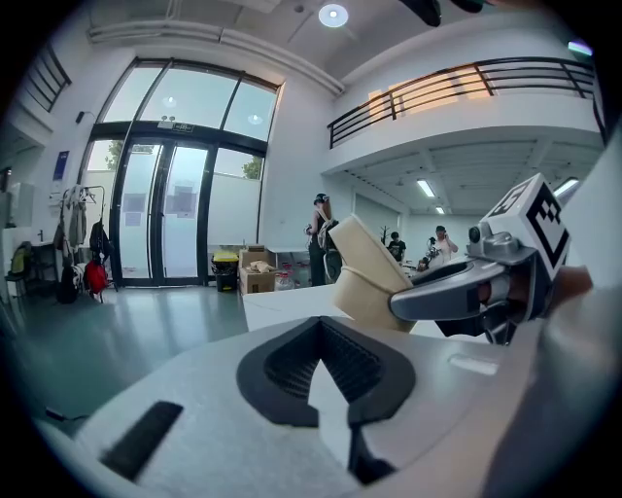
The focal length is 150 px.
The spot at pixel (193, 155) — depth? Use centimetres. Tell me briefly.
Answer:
About 172 cm from the camera.
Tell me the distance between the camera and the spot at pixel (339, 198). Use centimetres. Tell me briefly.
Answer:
Roughly 325 cm from the viewpoint.
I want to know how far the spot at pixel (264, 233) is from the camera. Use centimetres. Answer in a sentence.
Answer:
The depth is 240 cm.
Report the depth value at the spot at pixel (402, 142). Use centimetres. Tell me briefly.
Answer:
Maybe 156 cm.
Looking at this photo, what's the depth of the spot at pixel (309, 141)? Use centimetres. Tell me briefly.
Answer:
Somewhere near 265 cm.
